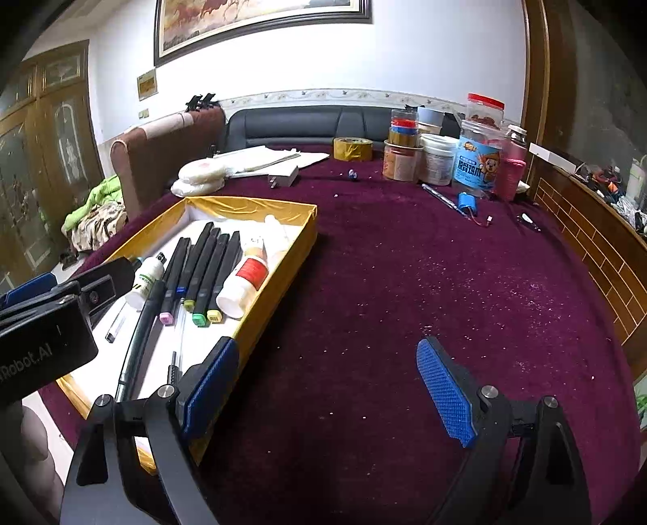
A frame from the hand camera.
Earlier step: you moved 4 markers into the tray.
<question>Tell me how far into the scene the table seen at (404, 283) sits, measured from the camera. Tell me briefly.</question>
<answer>I'd say 256 millimetres.</answer>
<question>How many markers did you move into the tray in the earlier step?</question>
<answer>You moved 4 markers into the tray.</answer>
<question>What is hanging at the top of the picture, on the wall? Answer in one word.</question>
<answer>Painting</answer>
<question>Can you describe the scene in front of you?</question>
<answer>A table covered with a dark purple cloth holds a yellow-edged tray containing markers and small white bottles. Jars, tubs and a roll of tape sit towards the back, with a black padded seat behind them. Black gripper jaws with blue pads reach in from the bottom, and a framed picture hangs on the wall.</answer>
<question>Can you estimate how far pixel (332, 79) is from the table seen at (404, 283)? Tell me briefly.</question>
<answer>Straight line: 1737 millimetres.</answer>
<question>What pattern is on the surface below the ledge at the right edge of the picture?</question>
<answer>Brick pattern with pale lines</answer>
